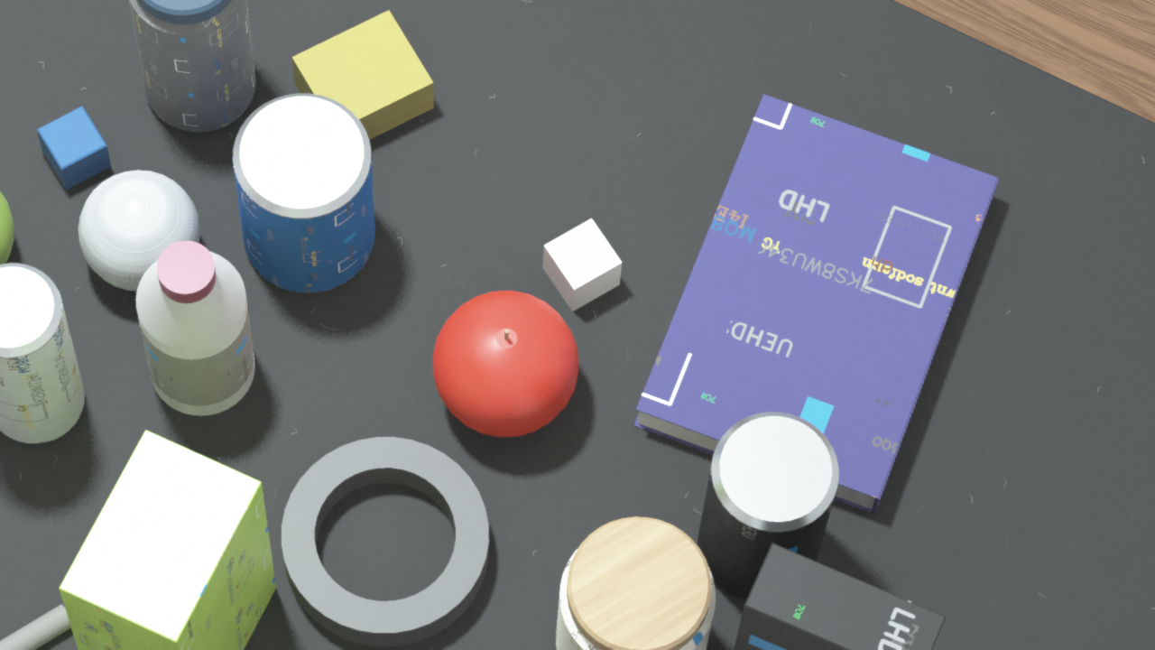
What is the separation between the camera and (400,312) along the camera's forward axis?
2.037 meters

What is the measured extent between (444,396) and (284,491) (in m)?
0.104

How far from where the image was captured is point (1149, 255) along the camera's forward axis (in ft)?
6.775

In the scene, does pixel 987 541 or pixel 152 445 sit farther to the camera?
pixel 987 541

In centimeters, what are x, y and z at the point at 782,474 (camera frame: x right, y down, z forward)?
(10.6, 7.7, 187.7)

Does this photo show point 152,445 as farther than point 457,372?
No

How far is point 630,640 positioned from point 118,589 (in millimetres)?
263

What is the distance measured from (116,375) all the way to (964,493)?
1.549 ft

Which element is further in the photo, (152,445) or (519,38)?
(519,38)

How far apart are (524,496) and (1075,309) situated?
0.330 metres

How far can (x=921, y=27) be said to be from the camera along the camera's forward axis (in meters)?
2.116

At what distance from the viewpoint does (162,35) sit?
6.442 ft

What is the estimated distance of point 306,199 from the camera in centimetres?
194.1

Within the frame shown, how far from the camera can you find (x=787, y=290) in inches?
79.62

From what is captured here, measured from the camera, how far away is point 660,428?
2.009m

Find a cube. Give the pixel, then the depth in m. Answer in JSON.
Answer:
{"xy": [582, 264], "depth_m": 2.018}

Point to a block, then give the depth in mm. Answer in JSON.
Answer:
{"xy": [368, 74], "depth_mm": 2057}

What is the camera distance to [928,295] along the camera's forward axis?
2.024m

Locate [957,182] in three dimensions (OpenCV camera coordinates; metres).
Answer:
(0.214, -0.080, 2.051)
